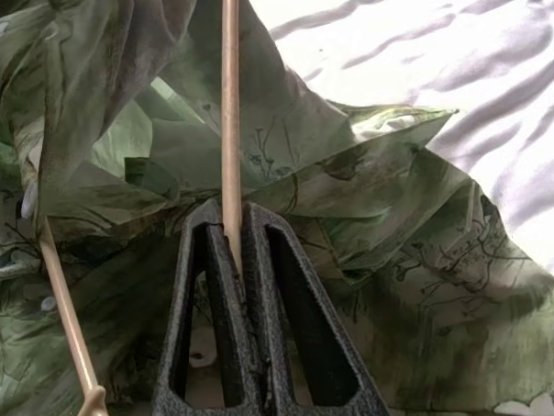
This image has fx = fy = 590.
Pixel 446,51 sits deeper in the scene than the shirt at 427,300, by 16 centimeters.
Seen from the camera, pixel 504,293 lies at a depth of 36 centimeters.
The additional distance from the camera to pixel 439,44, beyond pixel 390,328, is 16 centimeters.
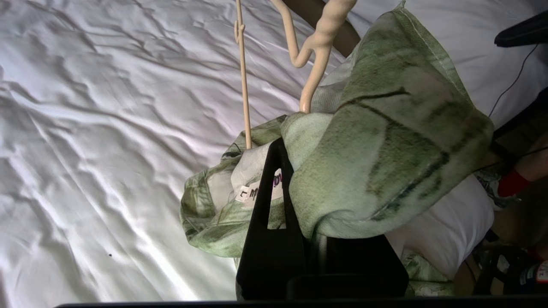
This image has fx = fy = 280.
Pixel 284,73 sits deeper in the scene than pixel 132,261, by 22 centimeters.
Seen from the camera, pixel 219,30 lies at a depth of 56 centimeters.
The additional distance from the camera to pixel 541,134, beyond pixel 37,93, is 77 centimeters.
